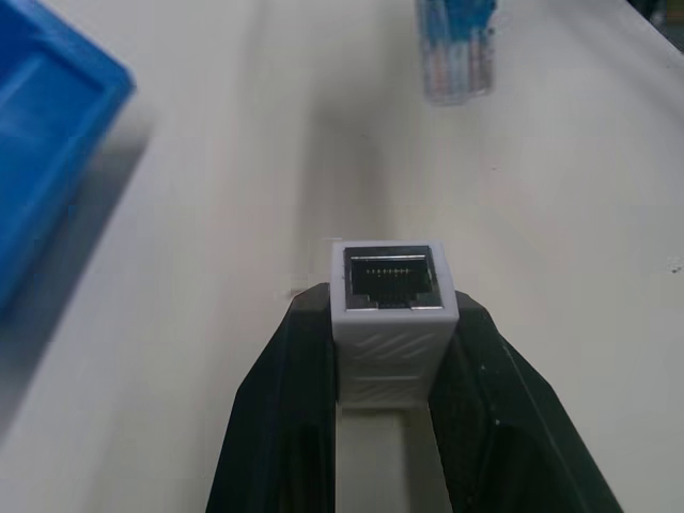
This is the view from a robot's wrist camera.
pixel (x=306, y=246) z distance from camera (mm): 128
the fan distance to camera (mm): No fan in view
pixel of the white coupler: (x=392, y=280)
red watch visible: No
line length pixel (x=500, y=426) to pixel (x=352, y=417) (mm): 40
